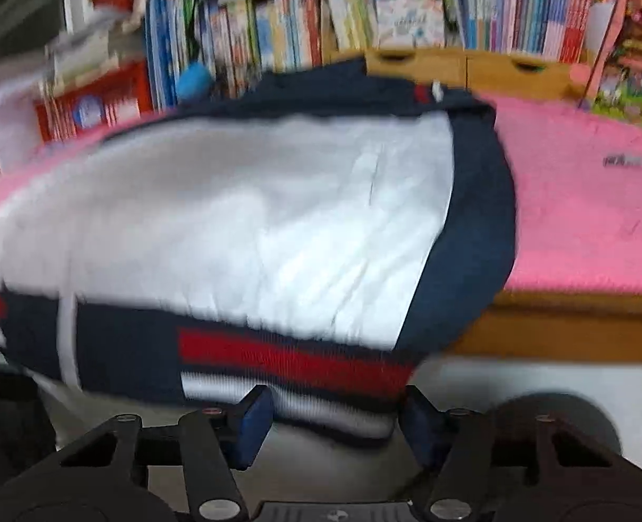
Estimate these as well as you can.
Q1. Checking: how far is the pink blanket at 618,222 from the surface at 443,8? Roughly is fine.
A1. Measured point to point, the pink blanket at 618,222 and the surface at 443,8 are 57 centimetres apart.

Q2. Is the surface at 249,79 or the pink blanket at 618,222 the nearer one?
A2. Out of the surface at 249,79 and the pink blanket at 618,222, closest to the camera is the pink blanket at 618,222.

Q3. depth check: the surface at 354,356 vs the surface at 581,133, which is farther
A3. For the surface at 354,356 versus the surface at 581,133, the deeper object is the surface at 581,133.

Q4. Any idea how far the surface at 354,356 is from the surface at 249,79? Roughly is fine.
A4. The direct distance between the surface at 354,356 and the surface at 249,79 works out to 71 centimetres.

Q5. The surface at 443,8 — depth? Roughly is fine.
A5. The z-distance from the camera to the surface at 443,8 is 56 centimetres.

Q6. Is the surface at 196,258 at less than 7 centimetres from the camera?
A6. No.

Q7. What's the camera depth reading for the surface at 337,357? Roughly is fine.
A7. The picture puts the surface at 337,357 at a depth of 15 centimetres.

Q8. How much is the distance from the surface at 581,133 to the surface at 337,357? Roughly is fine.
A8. Measured in 3D, the distance from the surface at 581,133 to the surface at 337,357 is 41 centimetres.

